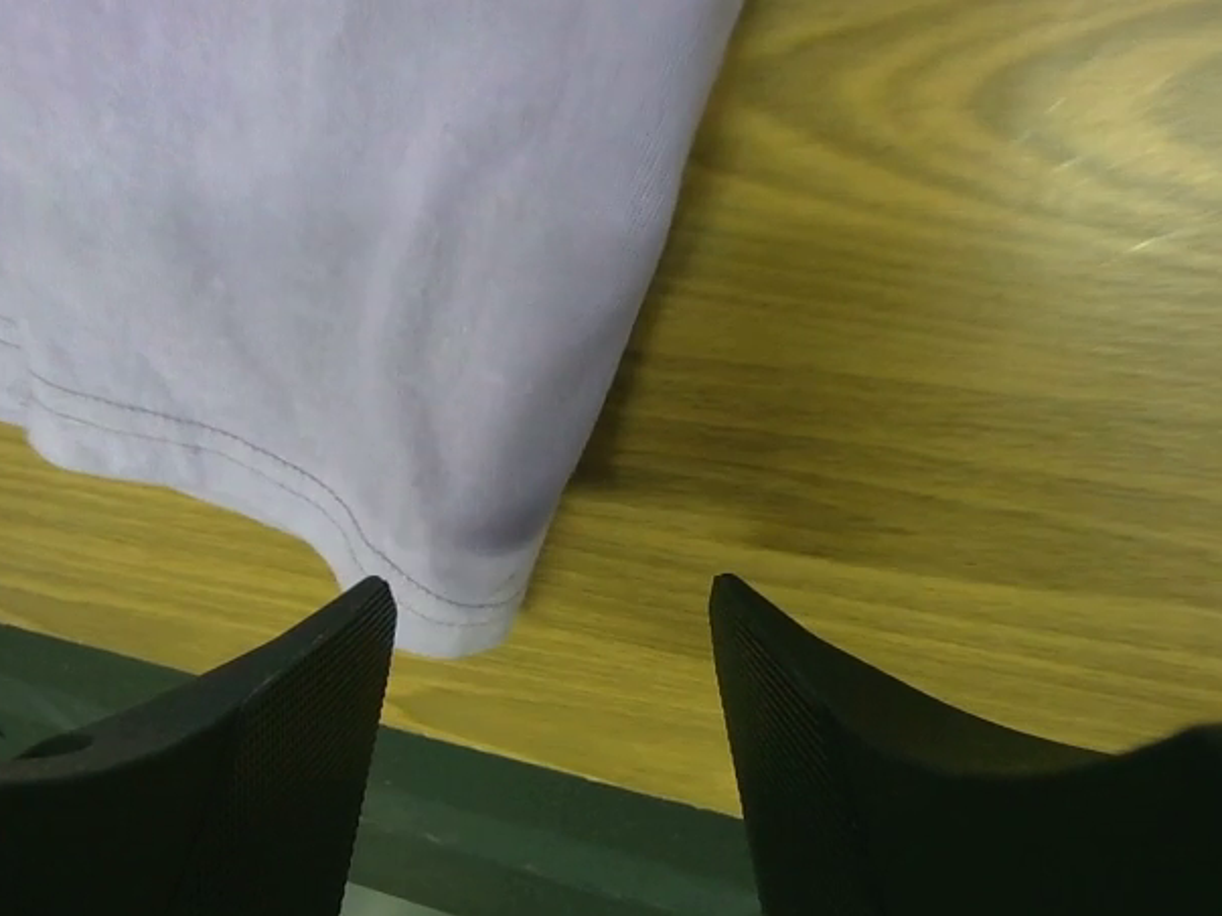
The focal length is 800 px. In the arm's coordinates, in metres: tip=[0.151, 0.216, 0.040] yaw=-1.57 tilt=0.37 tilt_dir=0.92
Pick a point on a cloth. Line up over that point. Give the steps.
Cloth: at (300, 264)
Where the gripper would land: (584, 522)
Offset right in the picture ≈ -0.051 m
Offset up in the picture ≈ 0.052 m
Picture right, in the arm's axes = (cos(yaw), sin(yaw)) = (cos(-1.57), sin(-1.57)) = (0.001, -1.000)
Picture up, in the arm's axes = (-sin(yaw), cos(yaw)) = (1.000, 0.001)
Move = offset right · picture right + offset up · picture up = -0.051 · (0.001, -1.000) + 0.052 · (1.000, 0.001) = (0.052, 0.051) m
Target = tip + move = (0.151, 0.216) + (0.052, 0.051) = (0.203, 0.267) m
Length of the move = √(0.052² + 0.051²) = 0.073 m
Already lined up (within 0.02 m)? 0.073 ≥ 0.02, so no
